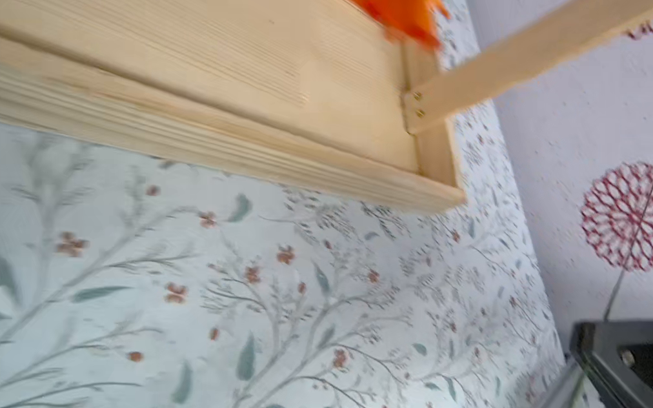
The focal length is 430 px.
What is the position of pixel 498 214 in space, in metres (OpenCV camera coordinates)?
(0.262, 0.015, 0.629)

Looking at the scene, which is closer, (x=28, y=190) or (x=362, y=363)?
(x=28, y=190)

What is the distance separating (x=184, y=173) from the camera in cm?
32.0

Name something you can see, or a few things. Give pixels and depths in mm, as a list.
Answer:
- wooden rack (35, 8): 291 mm

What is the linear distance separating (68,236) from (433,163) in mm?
365

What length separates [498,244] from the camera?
23.62 inches

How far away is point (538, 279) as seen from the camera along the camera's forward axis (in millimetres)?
659

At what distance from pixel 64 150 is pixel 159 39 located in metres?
0.103

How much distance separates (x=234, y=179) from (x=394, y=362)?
20.9 cm

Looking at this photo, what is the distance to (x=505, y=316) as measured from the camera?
553 millimetres

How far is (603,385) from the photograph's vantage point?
6.79 inches

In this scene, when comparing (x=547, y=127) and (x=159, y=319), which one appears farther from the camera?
(x=547, y=127)

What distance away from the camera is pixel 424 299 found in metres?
0.448

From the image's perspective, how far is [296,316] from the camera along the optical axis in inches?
13.46

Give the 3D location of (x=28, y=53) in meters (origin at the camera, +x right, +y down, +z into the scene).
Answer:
(-0.134, -0.063, 0.233)

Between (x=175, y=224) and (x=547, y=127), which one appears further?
(x=547, y=127)

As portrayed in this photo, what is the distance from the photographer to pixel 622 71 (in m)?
0.653

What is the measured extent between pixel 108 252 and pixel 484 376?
0.410 metres
